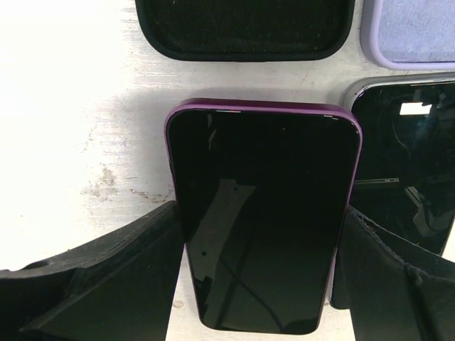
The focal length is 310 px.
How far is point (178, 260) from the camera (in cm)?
13.6
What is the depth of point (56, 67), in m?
0.114
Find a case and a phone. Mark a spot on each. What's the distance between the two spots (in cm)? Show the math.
Case: pixel (421, 35), depth ≈ 12.6 cm
Phone: pixel (264, 154), depth ≈ 11.9 cm
Offset in the image plane ≈ 8.2 cm
Depth offset = 12.6 − 11.9 = 0.7 cm
Straight-line distance = √(offset in the image plane² + depth offset²) = √(8.2² + 0.7²) = 8.2 cm
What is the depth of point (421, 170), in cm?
15.4
